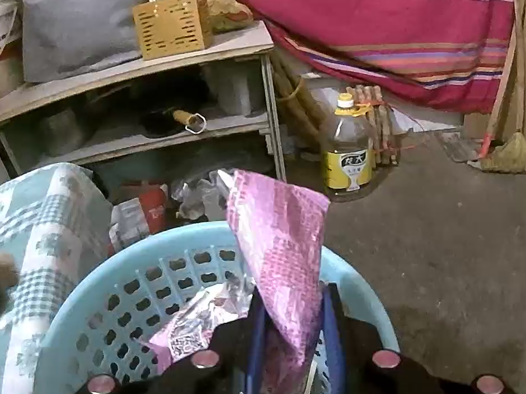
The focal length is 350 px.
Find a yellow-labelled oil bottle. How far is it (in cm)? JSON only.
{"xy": [346, 138], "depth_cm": 100.1}
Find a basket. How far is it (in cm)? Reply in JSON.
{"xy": [172, 25], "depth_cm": 62.3}
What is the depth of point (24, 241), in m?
0.313
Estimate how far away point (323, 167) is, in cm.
107.0
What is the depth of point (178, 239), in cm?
27.8
